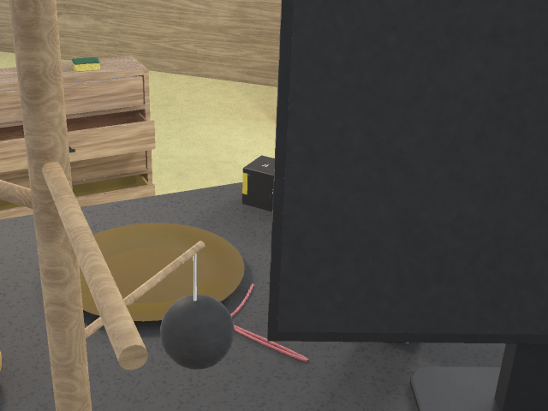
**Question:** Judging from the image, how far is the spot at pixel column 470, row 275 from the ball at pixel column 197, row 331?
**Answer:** About 280 millimeters

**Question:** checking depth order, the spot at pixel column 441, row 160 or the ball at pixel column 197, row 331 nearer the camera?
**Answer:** The ball at pixel column 197, row 331

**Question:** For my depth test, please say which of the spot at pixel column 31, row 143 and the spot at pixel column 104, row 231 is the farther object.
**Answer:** The spot at pixel column 104, row 231

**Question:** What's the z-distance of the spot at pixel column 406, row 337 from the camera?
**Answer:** About 731 millimeters

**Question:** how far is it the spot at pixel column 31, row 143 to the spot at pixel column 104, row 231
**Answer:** About 712 millimeters

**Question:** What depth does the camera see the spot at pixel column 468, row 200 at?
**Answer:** About 668 millimeters

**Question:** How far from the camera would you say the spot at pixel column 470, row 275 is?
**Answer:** About 702 millimeters

